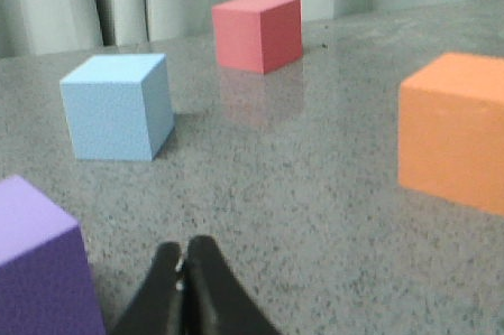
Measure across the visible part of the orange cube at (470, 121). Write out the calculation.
Physical span ~ 8.8 cm
Edge pixels: (470, 54), (470, 206)
Span in the image = 206 - 54 = 152 px
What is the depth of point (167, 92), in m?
0.42
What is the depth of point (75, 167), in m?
0.40
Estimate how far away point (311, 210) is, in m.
0.31
